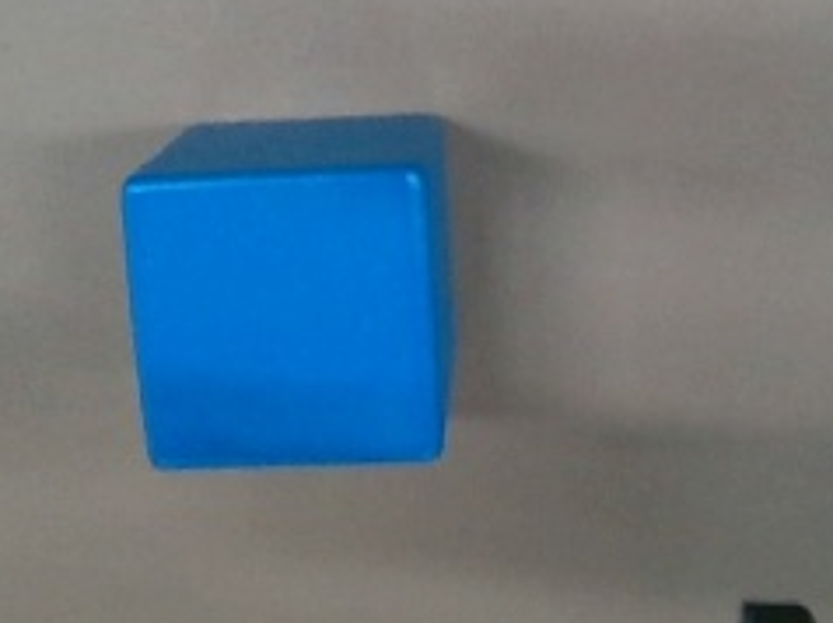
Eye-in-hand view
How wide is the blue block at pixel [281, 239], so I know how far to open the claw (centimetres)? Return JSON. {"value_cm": 5.0}
